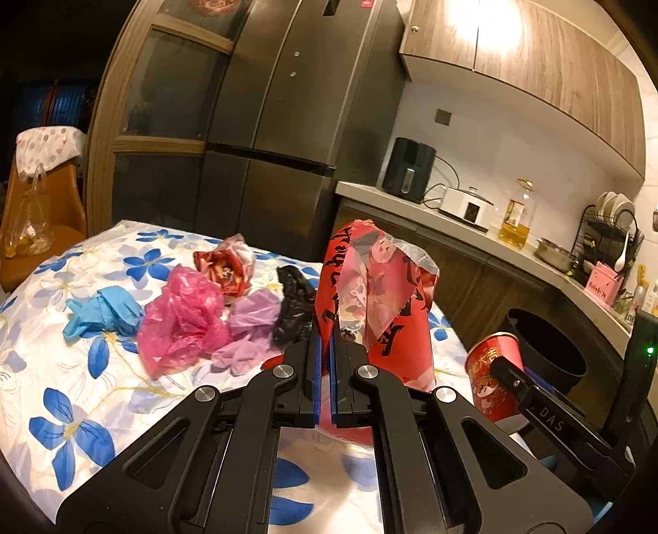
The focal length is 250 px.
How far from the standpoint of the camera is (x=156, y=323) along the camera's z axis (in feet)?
0.614

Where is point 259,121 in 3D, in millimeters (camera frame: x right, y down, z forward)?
(-276, -581, 899)

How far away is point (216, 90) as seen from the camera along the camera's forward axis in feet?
3.387

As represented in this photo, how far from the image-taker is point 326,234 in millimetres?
1037

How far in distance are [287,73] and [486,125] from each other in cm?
111.1

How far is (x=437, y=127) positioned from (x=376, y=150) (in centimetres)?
43.6

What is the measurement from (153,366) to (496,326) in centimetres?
105.3

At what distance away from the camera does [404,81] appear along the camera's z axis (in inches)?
45.22

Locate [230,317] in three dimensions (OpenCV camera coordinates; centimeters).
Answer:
(-10.1, 5.9, 24.7)

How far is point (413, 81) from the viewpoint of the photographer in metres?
1.166

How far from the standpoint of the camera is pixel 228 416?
6.4 centimetres

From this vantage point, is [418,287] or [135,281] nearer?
[418,287]

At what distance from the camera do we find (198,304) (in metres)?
0.211

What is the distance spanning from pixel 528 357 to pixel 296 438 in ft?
1.147

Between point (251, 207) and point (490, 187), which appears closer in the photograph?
point (251, 207)

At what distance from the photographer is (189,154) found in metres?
1.066

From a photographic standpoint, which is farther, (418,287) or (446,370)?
(446,370)

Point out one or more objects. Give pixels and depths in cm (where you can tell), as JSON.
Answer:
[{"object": "orange chair", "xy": [67, 195]}, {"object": "pink bag", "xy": [181, 325], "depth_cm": 19.8}, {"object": "black bag", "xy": [294, 308], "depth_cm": 26.2}, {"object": "crumpled red wrapper", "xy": [224, 267], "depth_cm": 31.1}, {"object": "purple glove", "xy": [251, 325], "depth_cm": 24.6}, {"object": "blue glove", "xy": [103, 316]}]
